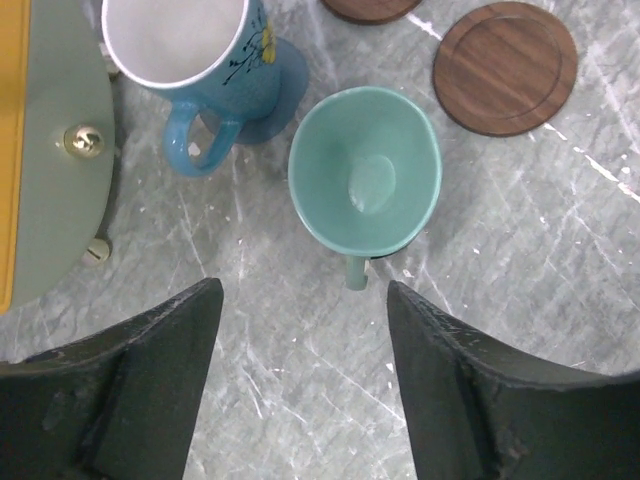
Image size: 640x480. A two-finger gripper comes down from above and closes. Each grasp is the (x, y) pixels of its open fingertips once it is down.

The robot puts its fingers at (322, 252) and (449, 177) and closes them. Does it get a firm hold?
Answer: Yes

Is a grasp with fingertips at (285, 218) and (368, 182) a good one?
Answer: Yes

